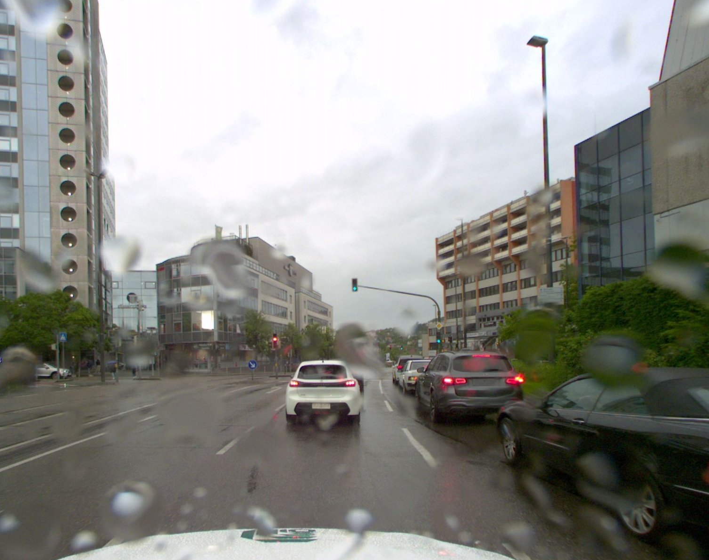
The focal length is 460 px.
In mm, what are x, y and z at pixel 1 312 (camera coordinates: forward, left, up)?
(47181, 41233, -3293)

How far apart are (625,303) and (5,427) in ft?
66.3

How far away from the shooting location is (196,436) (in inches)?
310

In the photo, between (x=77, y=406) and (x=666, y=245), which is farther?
(x=666, y=245)

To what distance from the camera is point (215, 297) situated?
61.9 metres

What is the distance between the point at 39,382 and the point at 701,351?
33613mm

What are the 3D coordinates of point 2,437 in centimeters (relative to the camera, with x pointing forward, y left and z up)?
(726, 662, -285)

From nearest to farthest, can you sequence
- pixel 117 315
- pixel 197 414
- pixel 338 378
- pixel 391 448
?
pixel 391 448
pixel 338 378
pixel 197 414
pixel 117 315

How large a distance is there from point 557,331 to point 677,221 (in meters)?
16.5

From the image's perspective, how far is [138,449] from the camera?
21.9 feet

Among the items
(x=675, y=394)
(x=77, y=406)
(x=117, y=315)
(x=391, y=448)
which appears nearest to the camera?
(x=675, y=394)

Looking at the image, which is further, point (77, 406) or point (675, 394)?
point (77, 406)

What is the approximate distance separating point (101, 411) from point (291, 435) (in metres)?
5.97

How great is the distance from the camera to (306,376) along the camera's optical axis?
9.89m

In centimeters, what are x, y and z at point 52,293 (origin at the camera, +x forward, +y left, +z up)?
(4921, 3581, -125)

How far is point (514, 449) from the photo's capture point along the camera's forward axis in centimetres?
666

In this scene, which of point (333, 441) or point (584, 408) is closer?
point (584, 408)

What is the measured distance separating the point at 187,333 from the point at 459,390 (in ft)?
191

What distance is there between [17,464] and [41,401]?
1072 cm

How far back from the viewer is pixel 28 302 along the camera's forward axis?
47419 millimetres

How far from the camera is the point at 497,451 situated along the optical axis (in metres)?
7.34

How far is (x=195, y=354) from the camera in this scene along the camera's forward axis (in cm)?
6817

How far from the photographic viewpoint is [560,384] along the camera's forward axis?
585cm
